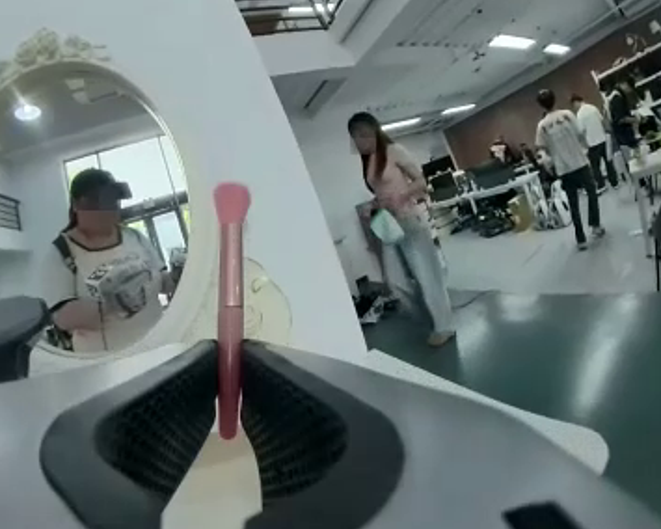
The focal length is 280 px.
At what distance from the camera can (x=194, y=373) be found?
0.092m

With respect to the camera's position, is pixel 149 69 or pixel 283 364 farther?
pixel 149 69

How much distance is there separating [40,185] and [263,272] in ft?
1.572

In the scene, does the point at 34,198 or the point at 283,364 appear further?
the point at 34,198

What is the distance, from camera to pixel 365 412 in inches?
2.80

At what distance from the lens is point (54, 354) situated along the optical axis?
326 mm

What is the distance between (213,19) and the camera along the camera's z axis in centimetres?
45.3

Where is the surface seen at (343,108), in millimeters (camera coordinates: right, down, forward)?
(320, -2382, 4040)

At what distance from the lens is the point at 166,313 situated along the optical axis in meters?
0.401

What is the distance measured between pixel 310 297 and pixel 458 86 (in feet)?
19.077

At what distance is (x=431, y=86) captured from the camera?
4327mm

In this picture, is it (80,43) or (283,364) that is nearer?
(283,364)

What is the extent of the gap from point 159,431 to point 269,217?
1.501 ft

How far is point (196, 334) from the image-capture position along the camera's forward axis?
432mm

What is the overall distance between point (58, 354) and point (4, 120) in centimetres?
48.8

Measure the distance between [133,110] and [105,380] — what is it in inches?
21.85

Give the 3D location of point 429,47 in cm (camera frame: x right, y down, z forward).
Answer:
(146.5, -261.4, 300.8)

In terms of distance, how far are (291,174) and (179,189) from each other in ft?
0.749

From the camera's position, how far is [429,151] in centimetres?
582.0

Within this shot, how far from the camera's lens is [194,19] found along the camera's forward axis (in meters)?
0.425

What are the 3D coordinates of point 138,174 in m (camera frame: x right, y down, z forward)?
(-0.347, -0.156, 0.410)
